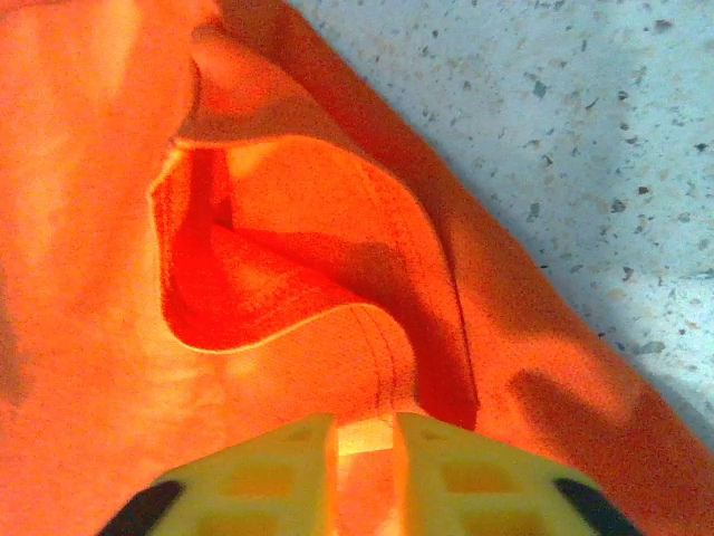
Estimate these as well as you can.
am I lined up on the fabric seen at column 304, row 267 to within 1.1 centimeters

no

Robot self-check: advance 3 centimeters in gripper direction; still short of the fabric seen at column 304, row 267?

yes

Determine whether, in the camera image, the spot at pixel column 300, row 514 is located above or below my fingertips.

below

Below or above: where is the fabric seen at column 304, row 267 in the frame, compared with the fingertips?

above

